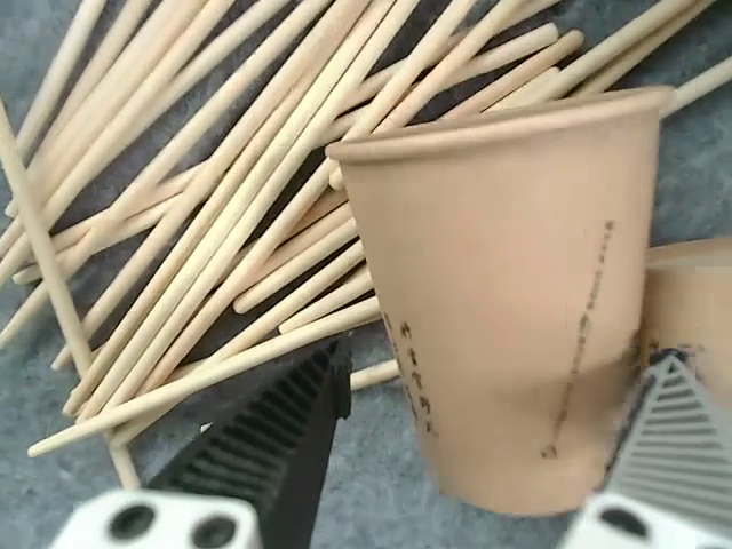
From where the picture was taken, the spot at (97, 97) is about 0.157 m away.
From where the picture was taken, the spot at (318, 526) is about 0.183 m away.
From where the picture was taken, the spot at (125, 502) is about 0.075 m away.
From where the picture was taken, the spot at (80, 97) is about 0.157 m away.
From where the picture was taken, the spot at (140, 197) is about 0.161 m away.
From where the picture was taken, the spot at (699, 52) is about 0.154 m away.
